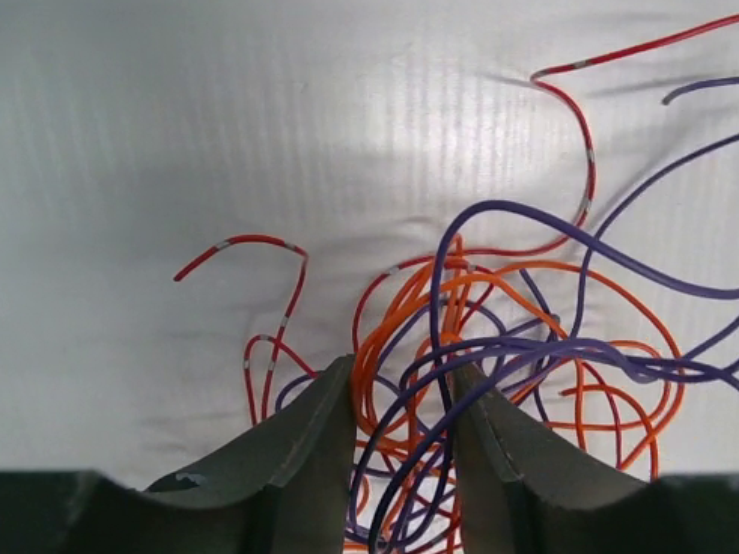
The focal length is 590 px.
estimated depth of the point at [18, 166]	15.2 cm
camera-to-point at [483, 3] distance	15.5 cm
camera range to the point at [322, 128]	15.9 cm
